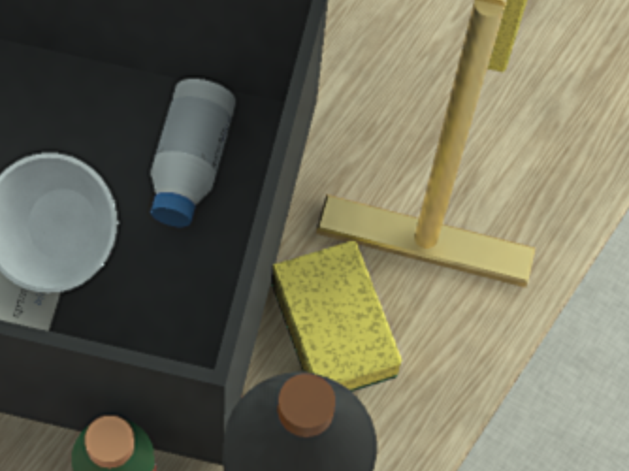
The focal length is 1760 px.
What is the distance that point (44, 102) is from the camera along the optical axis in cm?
134.6

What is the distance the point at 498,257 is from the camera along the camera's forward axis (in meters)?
1.30

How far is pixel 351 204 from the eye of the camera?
1315 mm

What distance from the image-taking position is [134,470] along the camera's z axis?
112.9 centimetres

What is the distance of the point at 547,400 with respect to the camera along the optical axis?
220.4 centimetres

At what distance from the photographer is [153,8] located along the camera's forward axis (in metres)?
1.27

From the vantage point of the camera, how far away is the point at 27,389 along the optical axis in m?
1.18
